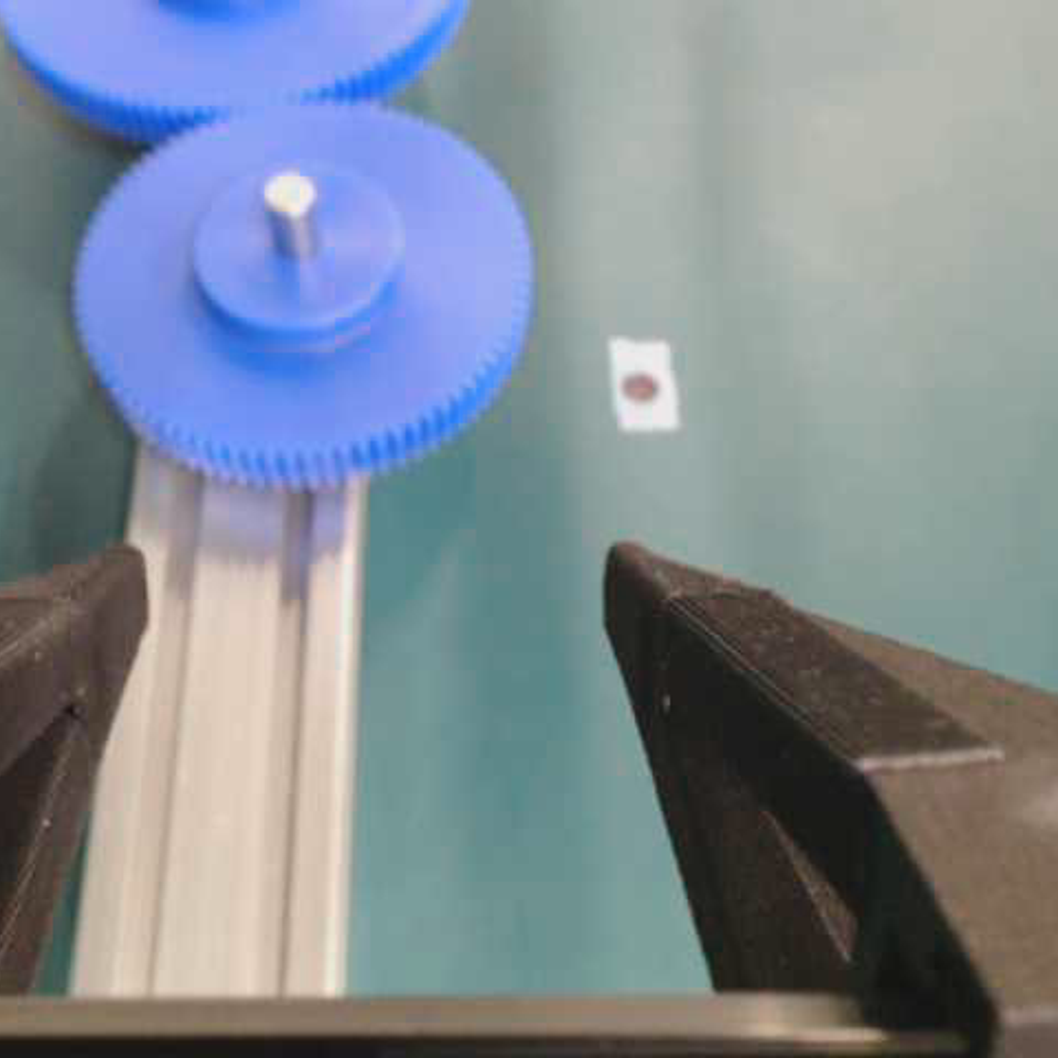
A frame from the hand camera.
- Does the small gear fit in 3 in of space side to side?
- No
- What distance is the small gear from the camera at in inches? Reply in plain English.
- The distance between the lens and the small gear is 14.4 in.
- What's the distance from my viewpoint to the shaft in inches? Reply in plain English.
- From the lens, the shaft is about 13.7 in away.
